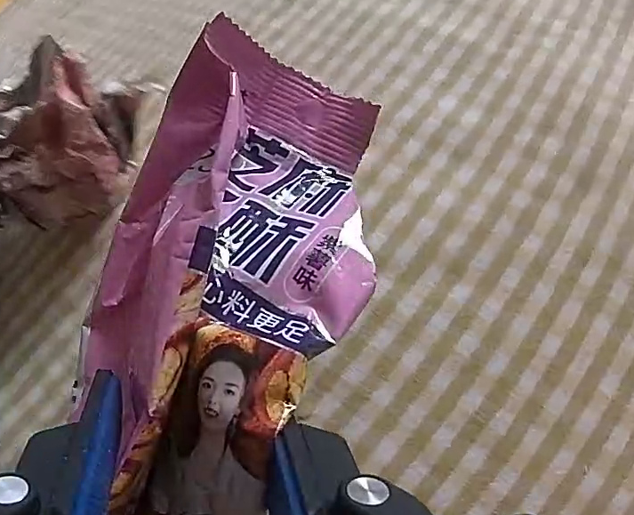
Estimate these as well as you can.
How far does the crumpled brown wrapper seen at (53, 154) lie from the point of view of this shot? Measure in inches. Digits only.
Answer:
6.4
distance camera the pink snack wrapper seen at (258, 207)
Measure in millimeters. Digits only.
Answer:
110
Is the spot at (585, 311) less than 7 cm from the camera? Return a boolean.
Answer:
false
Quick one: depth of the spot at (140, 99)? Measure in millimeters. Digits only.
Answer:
177
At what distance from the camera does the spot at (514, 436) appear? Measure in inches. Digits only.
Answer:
5.2
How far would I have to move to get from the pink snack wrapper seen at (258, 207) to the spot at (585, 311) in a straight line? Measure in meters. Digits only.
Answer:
0.098
